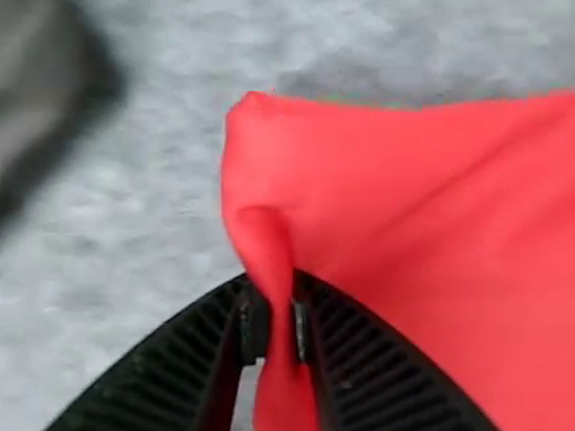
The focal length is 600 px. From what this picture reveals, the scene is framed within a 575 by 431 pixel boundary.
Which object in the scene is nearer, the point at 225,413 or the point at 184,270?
the point at 225,413

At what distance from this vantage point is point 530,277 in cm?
13.3

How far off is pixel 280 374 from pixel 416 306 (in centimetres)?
3.4

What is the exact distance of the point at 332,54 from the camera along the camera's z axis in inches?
4.84

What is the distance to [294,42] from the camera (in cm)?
12.2

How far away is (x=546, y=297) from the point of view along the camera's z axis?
0.13 m

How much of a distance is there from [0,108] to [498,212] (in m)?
0.10

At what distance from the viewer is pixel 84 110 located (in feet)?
0.41

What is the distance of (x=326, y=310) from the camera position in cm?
11.3

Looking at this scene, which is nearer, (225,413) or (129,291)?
(225,413)

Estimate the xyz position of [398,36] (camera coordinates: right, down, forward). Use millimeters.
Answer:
(23, -37, 122)

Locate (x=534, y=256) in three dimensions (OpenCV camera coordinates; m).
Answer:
(0.054, 0.009, 0.131)

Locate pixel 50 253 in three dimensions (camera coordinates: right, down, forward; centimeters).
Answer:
(-5.3, 0.8, 13.5)

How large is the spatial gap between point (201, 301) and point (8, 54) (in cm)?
5.5

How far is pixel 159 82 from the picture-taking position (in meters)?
0.12

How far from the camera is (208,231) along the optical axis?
0.443ft

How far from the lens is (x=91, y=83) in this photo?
123 mm

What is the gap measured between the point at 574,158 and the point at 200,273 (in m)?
0.08

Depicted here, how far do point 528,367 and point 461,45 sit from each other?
0.242 feet

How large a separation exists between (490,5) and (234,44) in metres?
0.05
